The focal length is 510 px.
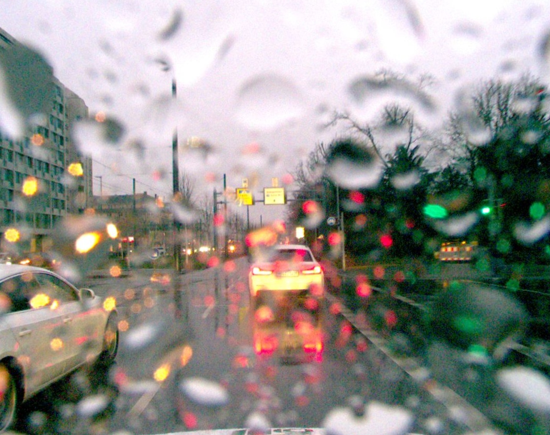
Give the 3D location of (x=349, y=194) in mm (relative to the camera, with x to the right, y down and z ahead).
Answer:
(5948, -1788, 41096)

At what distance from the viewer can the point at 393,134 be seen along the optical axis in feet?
169

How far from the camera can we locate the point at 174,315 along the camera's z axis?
26.1 metres

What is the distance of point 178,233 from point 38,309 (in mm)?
22145

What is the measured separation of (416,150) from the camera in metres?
46.6

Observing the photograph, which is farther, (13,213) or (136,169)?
(13,213)

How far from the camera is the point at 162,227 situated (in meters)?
26.4

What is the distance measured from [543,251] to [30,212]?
228 ft

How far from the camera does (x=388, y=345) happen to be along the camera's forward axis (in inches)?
282

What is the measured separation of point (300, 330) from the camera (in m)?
11.3

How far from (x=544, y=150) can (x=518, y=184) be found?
17.5 feet

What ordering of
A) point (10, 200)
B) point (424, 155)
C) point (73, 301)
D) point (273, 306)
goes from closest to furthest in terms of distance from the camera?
point (73, 301)
point (273, 306)
point (424, 155)
point (10, 200)

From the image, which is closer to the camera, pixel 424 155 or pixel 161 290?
pixel 161 290

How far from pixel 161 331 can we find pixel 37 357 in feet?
72.8

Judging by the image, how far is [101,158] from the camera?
29.8 meters

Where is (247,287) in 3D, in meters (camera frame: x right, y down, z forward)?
(-0.65, 1.59, 11.63)

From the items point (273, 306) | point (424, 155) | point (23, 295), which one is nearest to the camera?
point (23, 295)

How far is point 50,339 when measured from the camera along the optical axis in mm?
4748

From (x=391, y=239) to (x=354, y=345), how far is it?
100 ft

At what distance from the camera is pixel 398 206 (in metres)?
44.5

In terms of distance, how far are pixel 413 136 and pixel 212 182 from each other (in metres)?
20.3

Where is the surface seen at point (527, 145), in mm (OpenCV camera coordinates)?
(26697, -7520, 54648)

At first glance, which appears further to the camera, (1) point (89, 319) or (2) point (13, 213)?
(2) point (13, 213)
